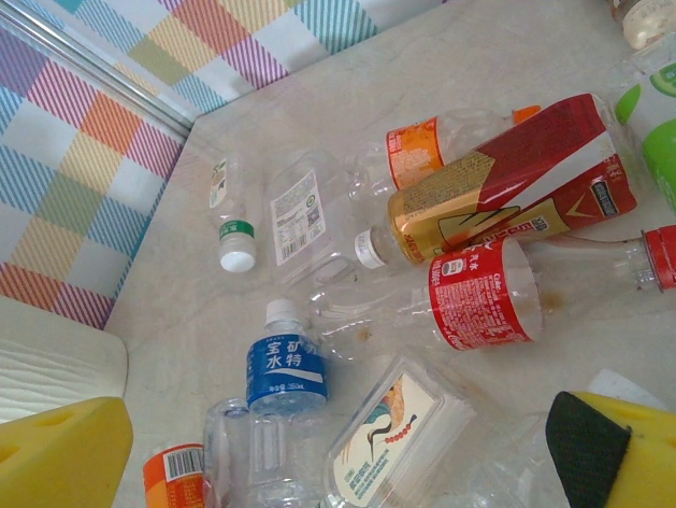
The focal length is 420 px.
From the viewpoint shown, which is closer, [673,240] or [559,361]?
[673,240]

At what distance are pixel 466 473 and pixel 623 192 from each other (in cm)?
18.5

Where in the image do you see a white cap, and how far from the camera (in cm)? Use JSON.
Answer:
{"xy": [282, 311], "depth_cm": 36.3}

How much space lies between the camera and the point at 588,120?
0.227 m

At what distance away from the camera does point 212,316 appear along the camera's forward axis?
51.1 cm

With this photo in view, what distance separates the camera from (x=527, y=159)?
24.2cm

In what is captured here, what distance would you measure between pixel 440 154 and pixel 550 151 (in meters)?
0.093

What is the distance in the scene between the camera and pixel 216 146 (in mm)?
723

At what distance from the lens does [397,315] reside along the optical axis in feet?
0.918

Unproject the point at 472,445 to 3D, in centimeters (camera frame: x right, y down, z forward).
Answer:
(8.3, 11.8, 26.0)

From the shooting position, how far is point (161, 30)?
649 mm

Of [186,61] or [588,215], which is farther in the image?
[186,61]

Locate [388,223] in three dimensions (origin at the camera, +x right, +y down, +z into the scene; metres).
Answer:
(0.038, -0.023, 0.317)

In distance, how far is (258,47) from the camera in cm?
62.5

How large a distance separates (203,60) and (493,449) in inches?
27.14

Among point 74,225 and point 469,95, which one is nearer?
point 469,95

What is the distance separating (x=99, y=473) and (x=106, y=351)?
0.584 meters

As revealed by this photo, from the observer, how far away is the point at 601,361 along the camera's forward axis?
235 mm
